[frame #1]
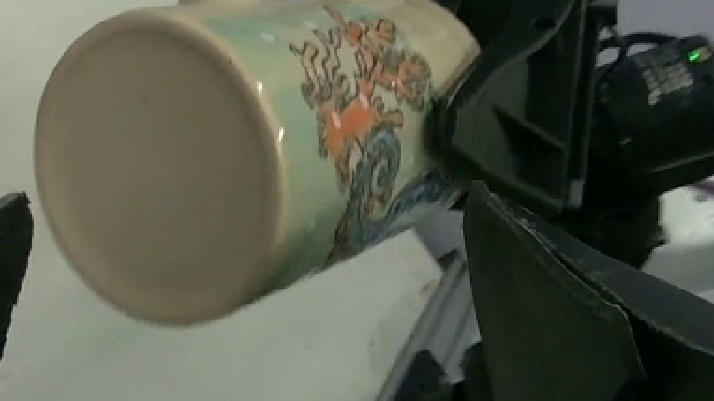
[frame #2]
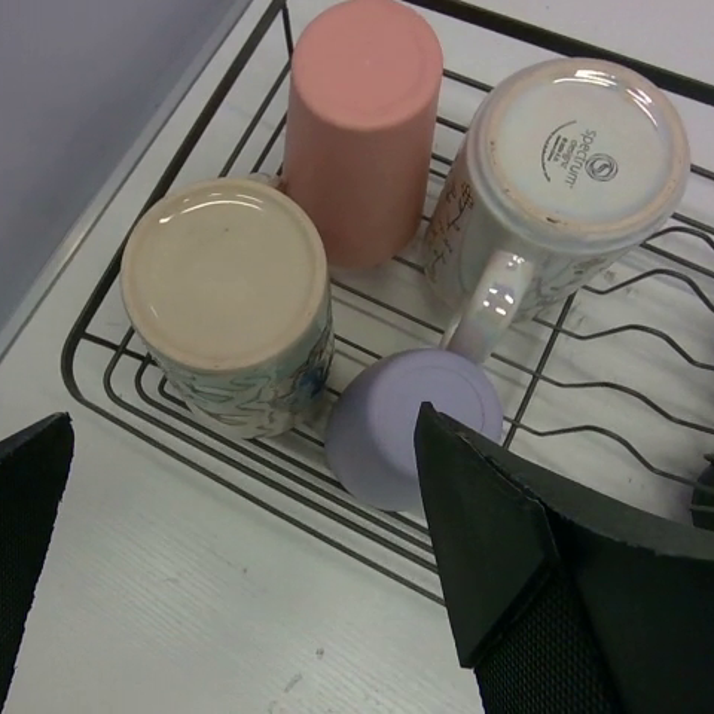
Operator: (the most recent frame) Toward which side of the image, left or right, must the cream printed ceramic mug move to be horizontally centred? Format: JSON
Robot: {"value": "left"}
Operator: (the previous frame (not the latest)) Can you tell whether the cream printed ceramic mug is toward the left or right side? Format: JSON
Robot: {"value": "left"}
